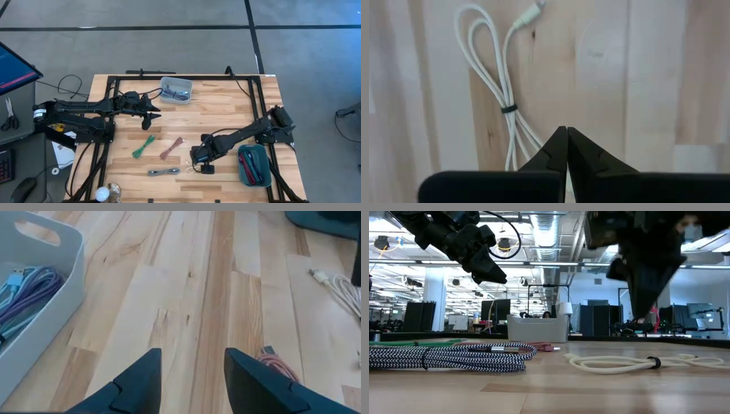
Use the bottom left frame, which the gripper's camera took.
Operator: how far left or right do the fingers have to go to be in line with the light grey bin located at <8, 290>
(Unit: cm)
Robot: left 20 cm
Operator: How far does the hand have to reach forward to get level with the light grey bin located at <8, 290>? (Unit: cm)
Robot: 19 cm
